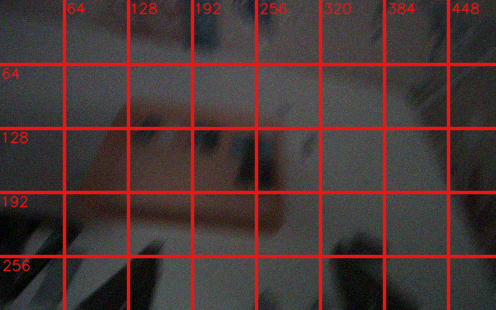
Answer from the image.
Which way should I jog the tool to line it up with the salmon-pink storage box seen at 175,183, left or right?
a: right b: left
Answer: b
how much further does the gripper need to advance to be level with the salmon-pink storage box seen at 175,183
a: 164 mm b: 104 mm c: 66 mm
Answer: a
